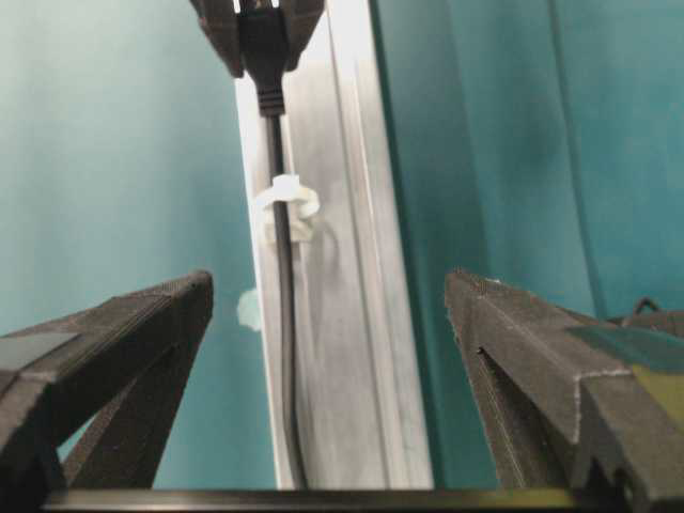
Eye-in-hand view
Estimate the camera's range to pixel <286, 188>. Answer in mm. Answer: 240
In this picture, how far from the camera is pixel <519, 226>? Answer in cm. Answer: 31.3
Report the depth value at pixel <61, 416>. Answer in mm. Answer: 85
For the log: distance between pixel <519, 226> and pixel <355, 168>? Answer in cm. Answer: 8.2
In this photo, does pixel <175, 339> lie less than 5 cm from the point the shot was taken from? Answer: No
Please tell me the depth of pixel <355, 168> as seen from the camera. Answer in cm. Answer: 28.6
